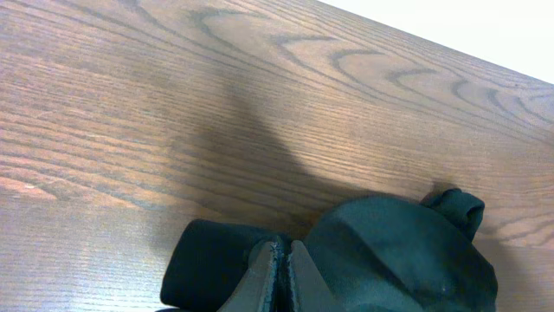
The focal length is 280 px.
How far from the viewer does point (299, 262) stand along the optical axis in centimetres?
7.6

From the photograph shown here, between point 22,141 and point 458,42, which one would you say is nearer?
point 22,141

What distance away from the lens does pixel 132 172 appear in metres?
0.295

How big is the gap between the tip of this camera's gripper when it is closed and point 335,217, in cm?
24.4

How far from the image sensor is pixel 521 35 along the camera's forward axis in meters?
0.494

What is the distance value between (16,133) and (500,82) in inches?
29.74

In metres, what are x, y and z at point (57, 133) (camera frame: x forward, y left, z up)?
(0.281, 0.224, 0.024)

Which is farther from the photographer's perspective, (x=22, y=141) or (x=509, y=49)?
(x=509, y=49)

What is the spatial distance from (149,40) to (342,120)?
0.269 metres

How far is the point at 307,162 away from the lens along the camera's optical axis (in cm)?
36.5

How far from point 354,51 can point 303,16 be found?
0.315 feet

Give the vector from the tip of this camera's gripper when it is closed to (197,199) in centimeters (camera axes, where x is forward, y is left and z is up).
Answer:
(21.4, 8.8, -1.3)

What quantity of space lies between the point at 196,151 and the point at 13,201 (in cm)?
17.1

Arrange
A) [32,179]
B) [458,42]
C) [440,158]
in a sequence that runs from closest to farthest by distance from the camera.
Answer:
[32,179] → [440,158] → [458,42]

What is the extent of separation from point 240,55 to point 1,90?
25.2cm

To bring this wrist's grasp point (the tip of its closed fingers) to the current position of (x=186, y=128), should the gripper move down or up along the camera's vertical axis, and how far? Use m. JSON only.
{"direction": "up", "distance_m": 0.066}

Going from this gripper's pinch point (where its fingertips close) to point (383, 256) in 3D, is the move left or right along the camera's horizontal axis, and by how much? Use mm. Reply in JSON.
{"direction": "right", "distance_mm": 122}

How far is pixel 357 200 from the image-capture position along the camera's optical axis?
353mm

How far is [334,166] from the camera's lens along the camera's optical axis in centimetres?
37.6

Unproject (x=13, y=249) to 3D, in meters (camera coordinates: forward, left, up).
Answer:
(0.248, 0.236, -0.082)

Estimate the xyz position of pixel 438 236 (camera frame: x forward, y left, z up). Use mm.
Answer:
(361, -206, -103)

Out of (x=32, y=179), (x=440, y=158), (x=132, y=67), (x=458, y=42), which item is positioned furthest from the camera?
(x=458, y=42)

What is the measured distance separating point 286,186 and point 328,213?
5.9 centimetres

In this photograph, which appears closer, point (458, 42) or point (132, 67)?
point (132, 67)

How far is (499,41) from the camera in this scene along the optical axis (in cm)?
50.6

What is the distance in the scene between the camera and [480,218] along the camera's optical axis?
40.4 centimetres

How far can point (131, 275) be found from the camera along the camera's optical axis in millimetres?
271
